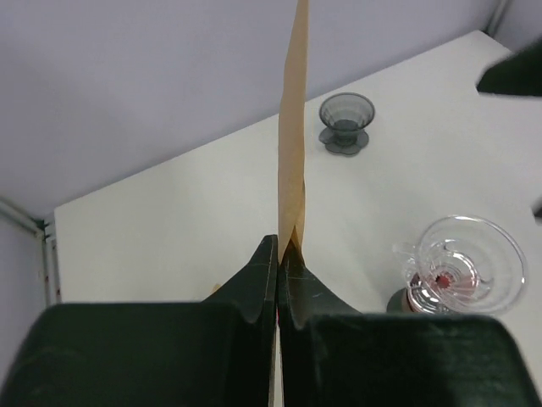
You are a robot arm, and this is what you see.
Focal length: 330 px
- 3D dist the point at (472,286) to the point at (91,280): 60.9 centimetres.
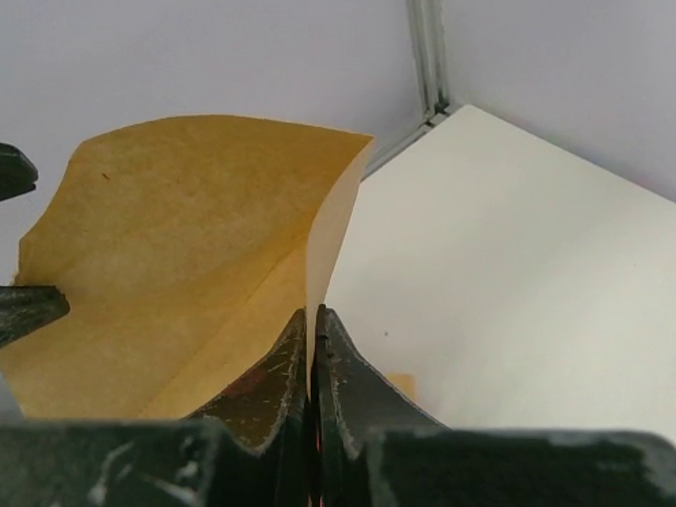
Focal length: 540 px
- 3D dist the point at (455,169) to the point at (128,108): 38.8 centimetres.
